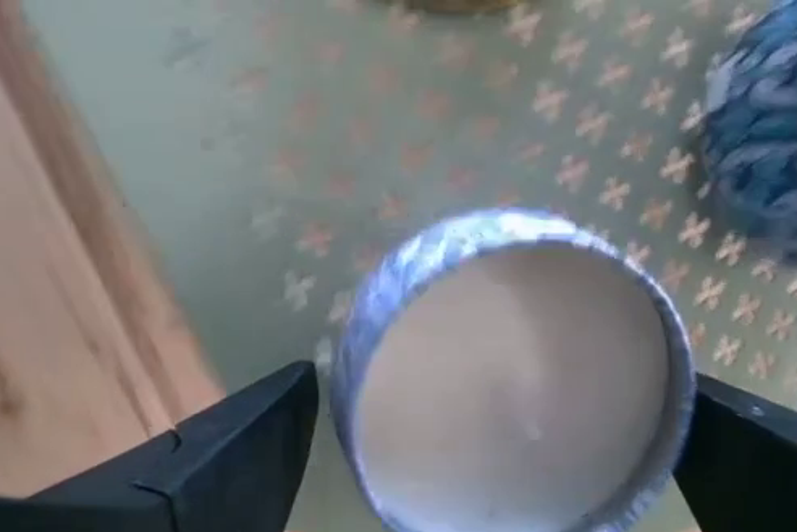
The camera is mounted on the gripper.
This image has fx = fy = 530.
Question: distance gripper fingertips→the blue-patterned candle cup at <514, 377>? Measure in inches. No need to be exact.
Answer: 1 in

